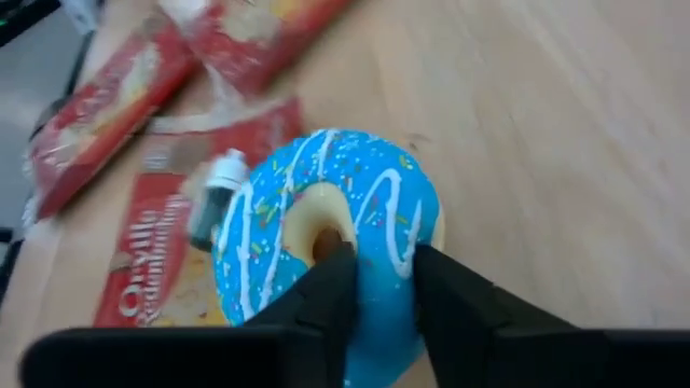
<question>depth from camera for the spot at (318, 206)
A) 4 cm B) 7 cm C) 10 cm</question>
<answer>C</answer>
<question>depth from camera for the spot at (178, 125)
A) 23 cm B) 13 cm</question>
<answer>A</answer>
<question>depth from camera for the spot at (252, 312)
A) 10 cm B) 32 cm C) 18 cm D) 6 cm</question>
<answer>A</answer>
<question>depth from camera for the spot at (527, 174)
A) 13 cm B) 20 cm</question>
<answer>A</answer>
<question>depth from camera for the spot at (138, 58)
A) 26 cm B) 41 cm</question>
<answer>A</answer>
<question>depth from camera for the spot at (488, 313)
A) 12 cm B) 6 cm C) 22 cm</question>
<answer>B</answer>
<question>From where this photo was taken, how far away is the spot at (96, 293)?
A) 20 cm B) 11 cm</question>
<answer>A</answer>
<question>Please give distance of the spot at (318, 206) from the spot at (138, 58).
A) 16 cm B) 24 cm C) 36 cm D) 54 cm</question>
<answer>B</answer>
